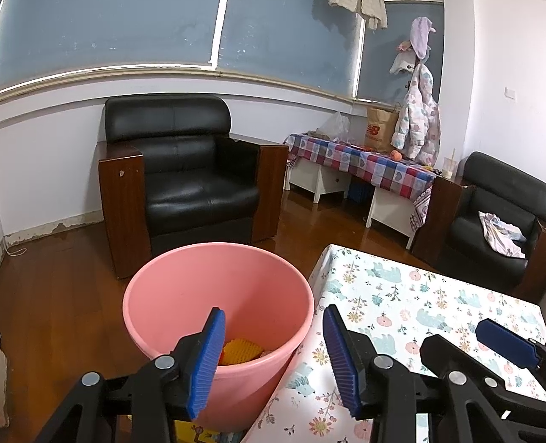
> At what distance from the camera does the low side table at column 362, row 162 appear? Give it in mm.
~1720 mm
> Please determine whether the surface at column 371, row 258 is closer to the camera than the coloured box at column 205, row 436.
No
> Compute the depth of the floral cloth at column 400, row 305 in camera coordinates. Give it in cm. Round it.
~35 cm
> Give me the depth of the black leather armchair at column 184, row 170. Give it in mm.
~1402 mm
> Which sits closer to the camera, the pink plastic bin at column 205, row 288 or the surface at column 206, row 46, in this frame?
The pink plastic bin at column 205, row 288
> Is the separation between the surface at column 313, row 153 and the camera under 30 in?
No
